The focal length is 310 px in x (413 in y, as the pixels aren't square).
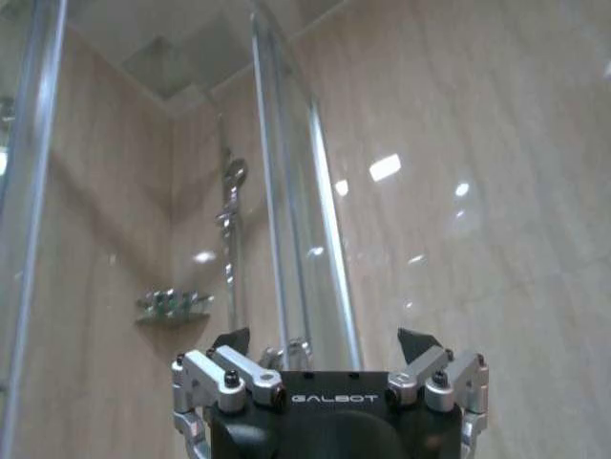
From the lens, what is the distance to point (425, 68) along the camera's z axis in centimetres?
121.7

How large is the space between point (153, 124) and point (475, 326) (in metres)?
1.596

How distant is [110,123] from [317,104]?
3.008 ft

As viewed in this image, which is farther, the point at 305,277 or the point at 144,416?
the point at 144,416

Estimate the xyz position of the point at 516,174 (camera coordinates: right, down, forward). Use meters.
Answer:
(0.689, -0.142, 1.012)

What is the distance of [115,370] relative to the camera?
114.2 centimetres

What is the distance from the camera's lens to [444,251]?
1.047 meters

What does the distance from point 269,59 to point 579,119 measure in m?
1.005

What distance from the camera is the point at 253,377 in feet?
0.452

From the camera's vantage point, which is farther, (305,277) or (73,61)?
(73,61)

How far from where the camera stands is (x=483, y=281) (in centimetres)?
98.0

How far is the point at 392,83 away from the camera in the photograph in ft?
4.112

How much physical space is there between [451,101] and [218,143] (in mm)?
1066

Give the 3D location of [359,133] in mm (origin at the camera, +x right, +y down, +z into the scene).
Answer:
(210, -304, 1267)

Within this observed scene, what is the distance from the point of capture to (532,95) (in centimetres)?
104.8

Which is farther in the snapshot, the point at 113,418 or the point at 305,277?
the point at 113,418

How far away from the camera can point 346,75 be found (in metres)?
1.344

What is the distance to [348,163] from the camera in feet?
4.131

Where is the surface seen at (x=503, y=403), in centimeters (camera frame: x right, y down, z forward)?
(56.7, 37.1, 88.6)

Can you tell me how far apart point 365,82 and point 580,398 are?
3.484ft

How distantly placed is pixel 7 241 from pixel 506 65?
1.457 meters
